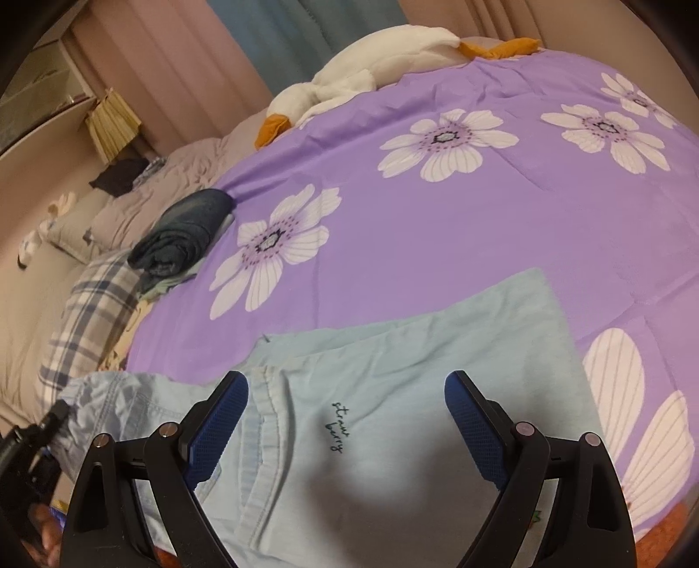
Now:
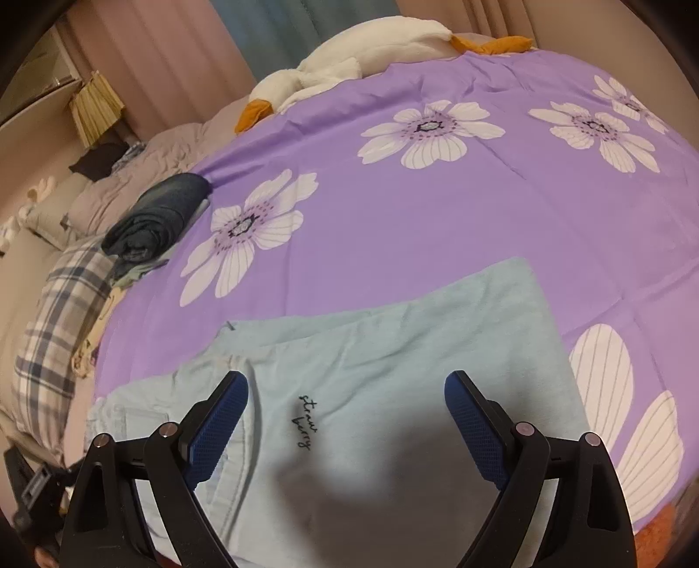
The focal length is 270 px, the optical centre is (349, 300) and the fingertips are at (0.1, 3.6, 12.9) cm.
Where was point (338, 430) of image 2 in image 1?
[369, 434]
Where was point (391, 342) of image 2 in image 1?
[418, 351]
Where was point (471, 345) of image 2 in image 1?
[492, 352]
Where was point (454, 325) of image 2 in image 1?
[477, 334]
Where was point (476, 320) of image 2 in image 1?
[496, 329]
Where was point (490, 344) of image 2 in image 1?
[510, 351]
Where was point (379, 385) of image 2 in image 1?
[408, 391]
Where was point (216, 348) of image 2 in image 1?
[254, 359]
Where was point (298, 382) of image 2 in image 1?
[331, 391]
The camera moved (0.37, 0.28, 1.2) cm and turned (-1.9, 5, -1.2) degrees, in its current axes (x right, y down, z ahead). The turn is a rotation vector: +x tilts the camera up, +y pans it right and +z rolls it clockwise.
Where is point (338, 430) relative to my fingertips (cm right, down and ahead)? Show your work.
In image 1: (369, 434)
Lens distortion: small
Without the rotation = (369, 434) rotated by (1.9, -5, 1.2) degrees = (343, 423)
Shift in y = 423 - 430 = -7 px, too small to triangulate
Estimated depth ≈ 14.5 cm
Right of the camera ≈ -0.6 cm
Down from the camera ≈ 7.6 cm
Offset = (right, down, depth) - fingertips = (-0.6, 7.6, 14.5) - (0.1, 3.6, 12.9) = (-0.7, 4.0, 1.6) cm
Between the fingers? no
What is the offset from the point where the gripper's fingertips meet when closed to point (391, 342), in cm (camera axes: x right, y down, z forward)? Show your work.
In image 1: (418, 351)
Lens distortion: small
Without the rotation = (418, 351) rotated by (1.9, -5, 1.2) degrees = (392, 342)
Shift in x = 392 - 391 = 1 px, too small to triangulate
Estimated depth ≈ 15.0 cm
Right of the camera = (x - centre x) × depth / focal length = (391 - 349) × 15.0 / 270 = 2.3 cm
Down from the camera = (y - centre y) × depth / focal length = (342 - 300) × 15.0 / 270 = 2.3 cm
Offset = (right, down, depth) - fingertips = (2.3, 2.3, 15.0) - (0.1, 3.6, 12.9) = (2.2, -1.3, 2.1) cm
Between the fingers? no
